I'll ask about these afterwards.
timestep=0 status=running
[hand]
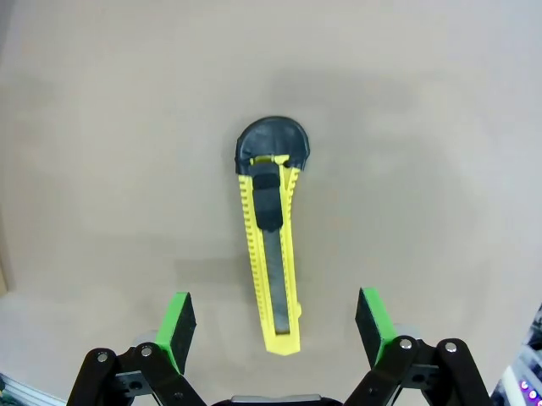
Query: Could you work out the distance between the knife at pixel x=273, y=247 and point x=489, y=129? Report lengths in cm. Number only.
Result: 15.5
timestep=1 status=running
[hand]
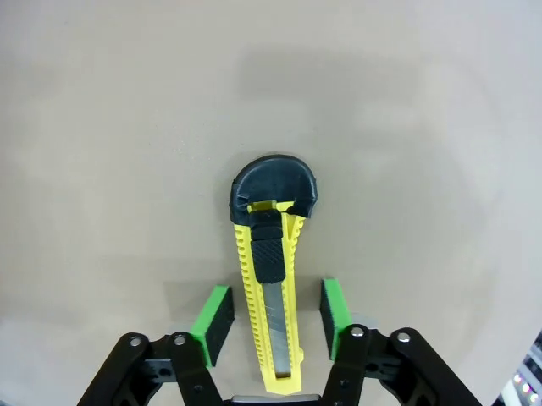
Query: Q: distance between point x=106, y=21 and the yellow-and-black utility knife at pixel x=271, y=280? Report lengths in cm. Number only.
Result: 14.2
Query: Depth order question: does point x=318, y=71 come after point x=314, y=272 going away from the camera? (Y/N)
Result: N
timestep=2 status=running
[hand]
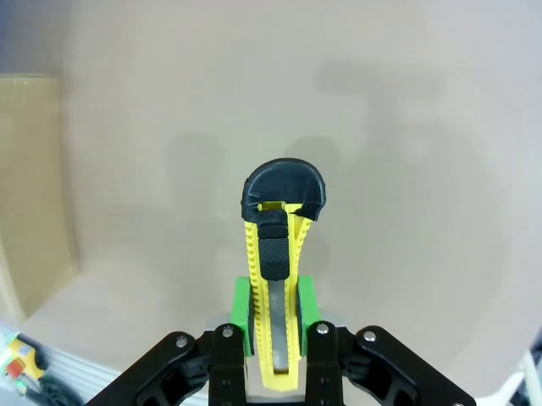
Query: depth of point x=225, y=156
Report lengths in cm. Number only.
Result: 20.1
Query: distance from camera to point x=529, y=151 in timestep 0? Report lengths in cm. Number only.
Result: 16.1
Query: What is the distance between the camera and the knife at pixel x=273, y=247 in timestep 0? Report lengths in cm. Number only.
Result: 16.6
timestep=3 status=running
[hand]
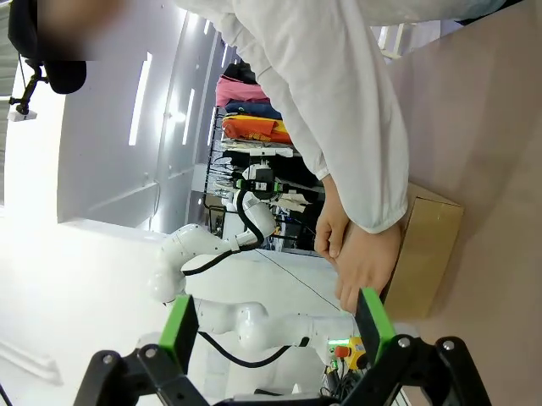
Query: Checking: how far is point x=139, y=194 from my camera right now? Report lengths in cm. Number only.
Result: 363.1
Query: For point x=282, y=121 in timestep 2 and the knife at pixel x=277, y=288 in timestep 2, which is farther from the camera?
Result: point x=282, y=121 in timestep 2
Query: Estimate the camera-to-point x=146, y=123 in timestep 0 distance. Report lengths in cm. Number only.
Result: 15.3
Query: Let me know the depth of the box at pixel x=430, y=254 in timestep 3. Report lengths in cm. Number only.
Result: 38.3
